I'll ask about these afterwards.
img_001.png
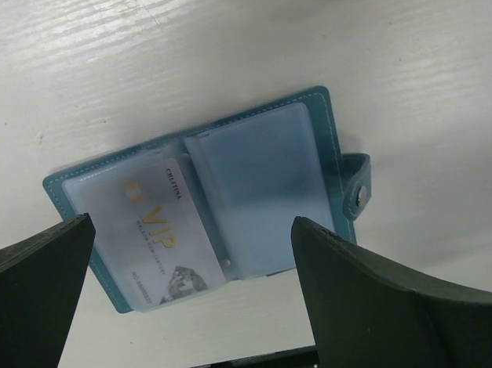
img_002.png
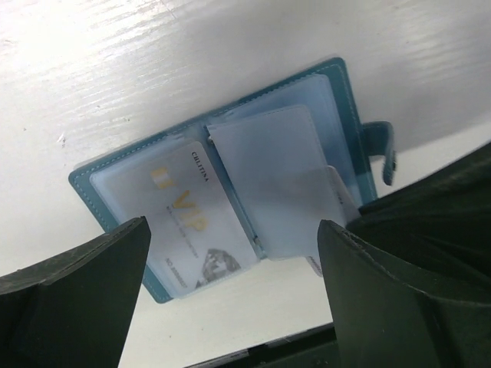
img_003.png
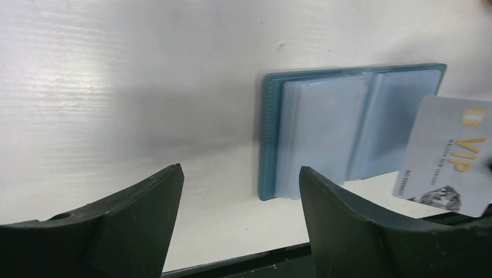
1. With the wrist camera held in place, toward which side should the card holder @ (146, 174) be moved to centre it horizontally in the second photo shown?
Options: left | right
right
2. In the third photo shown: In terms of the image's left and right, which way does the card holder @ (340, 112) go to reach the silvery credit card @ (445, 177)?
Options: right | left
right
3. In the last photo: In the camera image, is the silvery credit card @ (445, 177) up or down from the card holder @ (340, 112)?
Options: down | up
down
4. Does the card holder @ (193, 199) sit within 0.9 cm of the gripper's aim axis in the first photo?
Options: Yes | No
No
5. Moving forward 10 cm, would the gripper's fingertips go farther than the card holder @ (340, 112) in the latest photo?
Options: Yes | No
Yes
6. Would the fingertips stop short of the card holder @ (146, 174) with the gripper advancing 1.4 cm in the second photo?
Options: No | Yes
Yes
